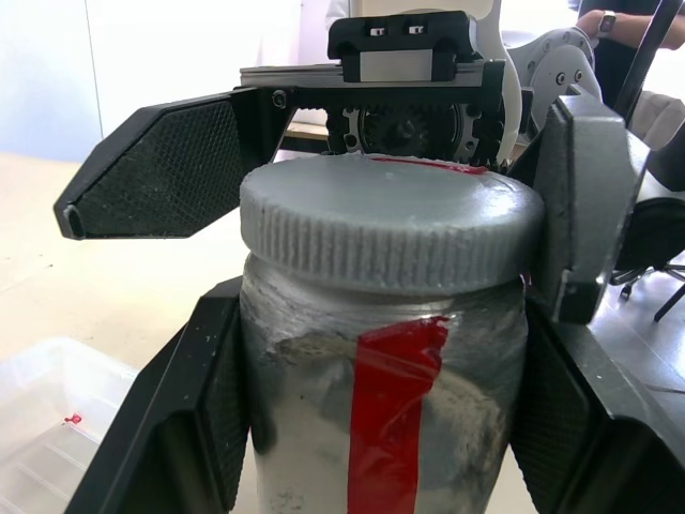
### Less than 8cm between the lens and the spot at x=542, y=64?
no

### i need the depth for the spot at x=66, y=404
25.4cm

### Is the spot at x=348, y=372 further back in the scene than the spot at x=64, y=456?
no

### Give me the depth of the spot at x=187, y=170.
8.6cm

### is the spot at x=389, y=87 nearer to camera compared to the spot at x=413, y=347
no

### What is the true 3D distance from the spot at x=66, y=404 to the spot at x=187, y=170?
24.1cm

